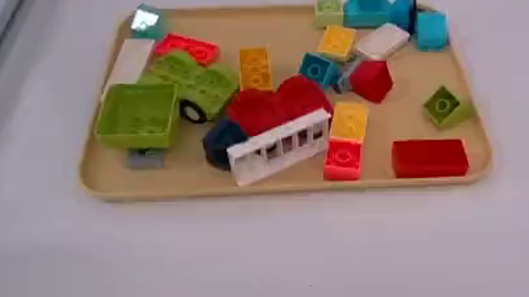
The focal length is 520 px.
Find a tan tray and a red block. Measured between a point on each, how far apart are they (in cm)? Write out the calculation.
Tan tray: pixel (280, 28), depth ≈ 61.0 cm
Red block: pixel (418, 158), depth ≈ 46.2 cm
Difference across the image ≈ 20.3 cm
Depth difference = 61.0 − 46.2 = 14.8 cm
Distance = √(difference across the image² + depth difference²) = √(20.3² + 14.8²) = 25.1 cm
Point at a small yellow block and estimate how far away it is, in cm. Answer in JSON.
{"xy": [339, 38], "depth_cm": 56.7}
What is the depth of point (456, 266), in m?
0.420
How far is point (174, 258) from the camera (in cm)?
41.7
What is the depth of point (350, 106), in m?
0.497
